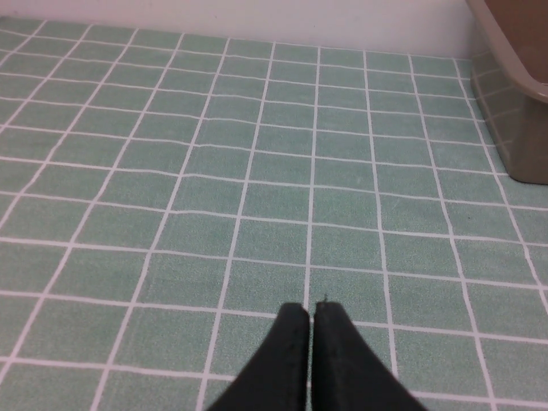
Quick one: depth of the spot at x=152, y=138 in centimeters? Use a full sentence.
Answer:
The estimated depth of the spot at x=152, y=138 from the camera is 41.3 cm.
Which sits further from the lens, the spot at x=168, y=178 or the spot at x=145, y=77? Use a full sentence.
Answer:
Checking the spot at x=145, y=77 against the spot at x=168, y=178, the farther from the camera turns out to be the spot at x=145, y=77.
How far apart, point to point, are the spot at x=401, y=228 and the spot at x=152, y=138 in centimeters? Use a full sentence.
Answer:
The vector from the spot at x=401, y=228 to the spot at x=152, y=138 has a length of 20.6 cm.
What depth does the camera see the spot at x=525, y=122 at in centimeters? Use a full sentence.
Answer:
In camera coordinates, the spot at x=525, y=122 has a depth of 36.2 cm.
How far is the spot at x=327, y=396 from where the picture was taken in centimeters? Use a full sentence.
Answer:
From the viewpoint of this photo, the spot at x=327, y=396 is 8.7 cm away.
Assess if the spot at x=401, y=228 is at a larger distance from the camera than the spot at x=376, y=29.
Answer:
No
